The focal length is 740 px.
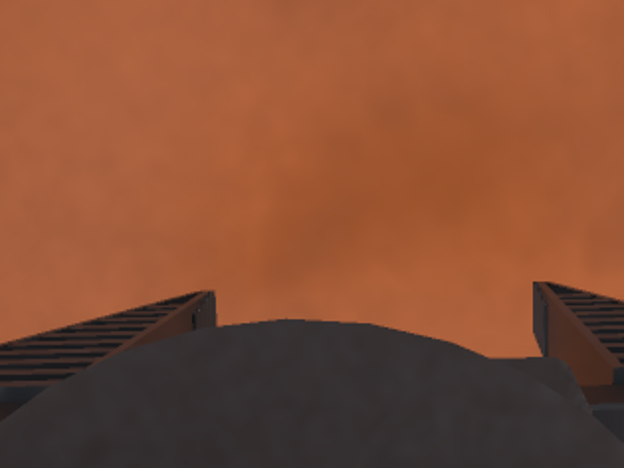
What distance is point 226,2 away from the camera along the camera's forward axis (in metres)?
0.162

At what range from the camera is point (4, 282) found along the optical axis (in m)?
0.182

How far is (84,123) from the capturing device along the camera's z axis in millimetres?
172

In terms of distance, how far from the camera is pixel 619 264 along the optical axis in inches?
6.59

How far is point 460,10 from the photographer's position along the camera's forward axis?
0.158 meters

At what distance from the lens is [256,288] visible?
17.7cm

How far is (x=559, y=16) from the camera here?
15.6 cm

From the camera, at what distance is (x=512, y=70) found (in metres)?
0.159

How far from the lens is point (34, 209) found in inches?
6.97
